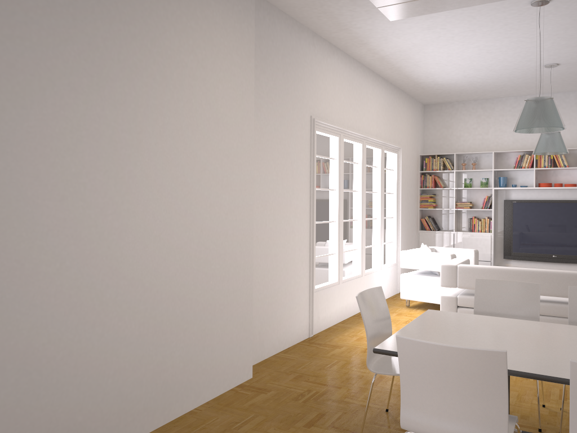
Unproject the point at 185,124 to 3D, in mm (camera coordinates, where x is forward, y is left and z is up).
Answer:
(3601, 741, 585)

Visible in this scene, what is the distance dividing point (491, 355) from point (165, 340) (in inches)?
86.3

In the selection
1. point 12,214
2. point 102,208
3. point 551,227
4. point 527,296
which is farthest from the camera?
point 551,227

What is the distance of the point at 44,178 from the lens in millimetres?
2646

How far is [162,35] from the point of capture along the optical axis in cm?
339

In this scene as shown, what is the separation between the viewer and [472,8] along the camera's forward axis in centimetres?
503

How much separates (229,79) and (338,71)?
104 inches

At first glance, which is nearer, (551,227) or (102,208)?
(102,208)

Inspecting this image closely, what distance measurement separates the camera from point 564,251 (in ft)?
28.2

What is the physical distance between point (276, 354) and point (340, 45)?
3.78m

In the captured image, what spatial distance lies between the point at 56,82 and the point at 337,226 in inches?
167

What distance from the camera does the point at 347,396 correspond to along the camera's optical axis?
3.98 metres

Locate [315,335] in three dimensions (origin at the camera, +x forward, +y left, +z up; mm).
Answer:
(5778, -310, -1499)

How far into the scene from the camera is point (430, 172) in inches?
385

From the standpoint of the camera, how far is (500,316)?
3922mm

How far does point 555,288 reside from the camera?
510cm

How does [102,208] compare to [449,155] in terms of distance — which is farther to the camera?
[449,155]

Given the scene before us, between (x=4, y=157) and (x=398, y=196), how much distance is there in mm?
6878

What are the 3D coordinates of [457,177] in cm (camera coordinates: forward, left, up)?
(946, -320, 54)

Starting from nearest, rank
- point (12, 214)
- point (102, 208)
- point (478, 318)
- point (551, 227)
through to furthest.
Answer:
point (12, 214) < point (102, 208) < point (478, 318) < point (551, 227)

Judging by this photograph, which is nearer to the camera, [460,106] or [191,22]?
[191,22]

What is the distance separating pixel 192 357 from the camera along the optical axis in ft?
12.1

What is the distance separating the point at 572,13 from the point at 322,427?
473 centimetres
